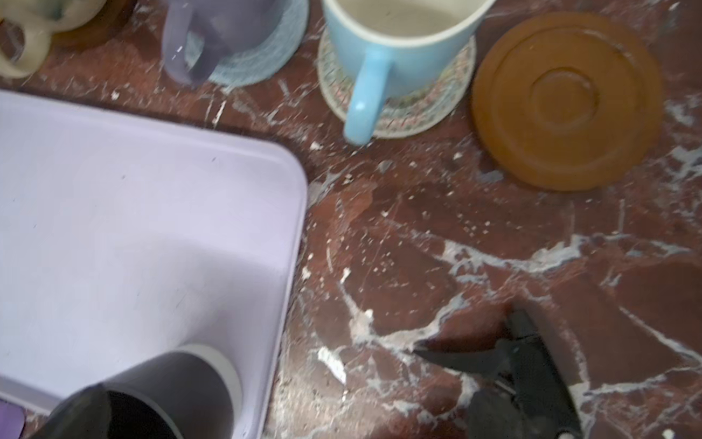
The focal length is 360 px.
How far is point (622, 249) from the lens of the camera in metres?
0.269

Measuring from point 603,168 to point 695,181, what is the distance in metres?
0.057

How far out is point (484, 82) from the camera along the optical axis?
0.260 meters

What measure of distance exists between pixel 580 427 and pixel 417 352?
0.088m

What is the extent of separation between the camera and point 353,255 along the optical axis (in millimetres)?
267

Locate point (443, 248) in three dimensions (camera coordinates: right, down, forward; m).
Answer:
(0.060, 0.017, 0.268)

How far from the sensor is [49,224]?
0.259m

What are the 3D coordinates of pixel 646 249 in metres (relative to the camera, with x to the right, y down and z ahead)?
(0.180, 0.016, 0.269)

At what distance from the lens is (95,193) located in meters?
0.261

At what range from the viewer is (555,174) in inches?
10.21

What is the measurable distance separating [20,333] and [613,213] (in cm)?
44.1

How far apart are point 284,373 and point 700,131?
306 millimetres

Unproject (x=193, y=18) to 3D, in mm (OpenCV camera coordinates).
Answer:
(-92, -110, 193)

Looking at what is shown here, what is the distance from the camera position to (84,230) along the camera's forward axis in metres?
0.260

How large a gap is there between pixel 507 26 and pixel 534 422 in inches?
9.26

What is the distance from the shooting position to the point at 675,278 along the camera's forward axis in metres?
0.269

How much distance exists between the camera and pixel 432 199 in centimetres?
26.8

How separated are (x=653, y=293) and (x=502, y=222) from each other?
94 millimetres
